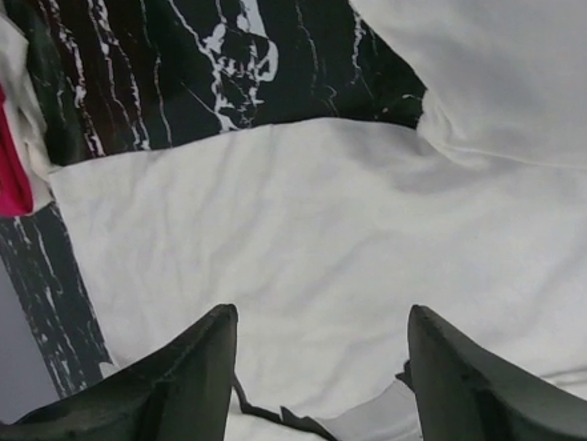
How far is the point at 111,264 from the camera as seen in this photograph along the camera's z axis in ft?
1.53

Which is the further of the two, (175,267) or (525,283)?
(175,267)

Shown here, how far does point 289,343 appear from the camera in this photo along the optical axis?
1.075ft

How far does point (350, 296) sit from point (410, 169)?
0.08m

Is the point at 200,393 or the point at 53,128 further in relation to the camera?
the point at 53,128

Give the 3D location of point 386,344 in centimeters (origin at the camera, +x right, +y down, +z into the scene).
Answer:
(5.0, 6.6, 27.1)

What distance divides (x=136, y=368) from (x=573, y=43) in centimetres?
16.7

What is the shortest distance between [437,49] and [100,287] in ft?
1.31

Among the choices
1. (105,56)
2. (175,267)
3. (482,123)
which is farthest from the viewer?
(175,267)

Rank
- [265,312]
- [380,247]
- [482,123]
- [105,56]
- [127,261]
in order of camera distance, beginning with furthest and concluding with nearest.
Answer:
[127,261] → [105,56] → [265,312] → [380,247] → [482,123]

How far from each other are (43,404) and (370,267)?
27.12 inches

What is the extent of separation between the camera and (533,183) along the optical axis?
0.637 feet

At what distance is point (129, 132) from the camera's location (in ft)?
1.22

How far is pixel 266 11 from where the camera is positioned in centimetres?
25.5

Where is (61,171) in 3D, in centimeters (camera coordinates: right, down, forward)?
(-19.7, -4.1, 45.8)

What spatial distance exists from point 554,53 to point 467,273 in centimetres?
9.6

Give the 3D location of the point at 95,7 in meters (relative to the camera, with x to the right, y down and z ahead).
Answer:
(-0.127, -0.137, 0.349)

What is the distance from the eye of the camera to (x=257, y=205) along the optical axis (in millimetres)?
304

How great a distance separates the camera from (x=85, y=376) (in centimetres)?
62.2

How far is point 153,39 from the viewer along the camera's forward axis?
320mm

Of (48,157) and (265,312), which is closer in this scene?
(265,312)

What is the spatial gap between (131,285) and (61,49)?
19.1cm

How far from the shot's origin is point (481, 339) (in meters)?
0.23
